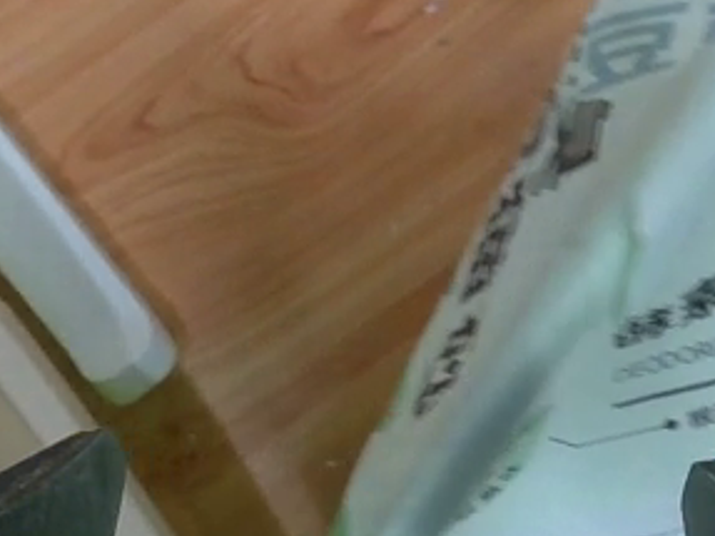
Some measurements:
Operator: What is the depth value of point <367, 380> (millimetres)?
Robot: 356 millimetres
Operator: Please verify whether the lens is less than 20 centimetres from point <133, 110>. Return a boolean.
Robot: False
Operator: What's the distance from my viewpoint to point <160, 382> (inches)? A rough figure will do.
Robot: 14 inches
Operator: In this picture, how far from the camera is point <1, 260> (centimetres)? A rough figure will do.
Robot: 33 centimetres
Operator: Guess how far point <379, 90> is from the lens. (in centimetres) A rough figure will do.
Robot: 35 centimetres
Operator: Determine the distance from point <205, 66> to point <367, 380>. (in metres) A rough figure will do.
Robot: 0.13 metres
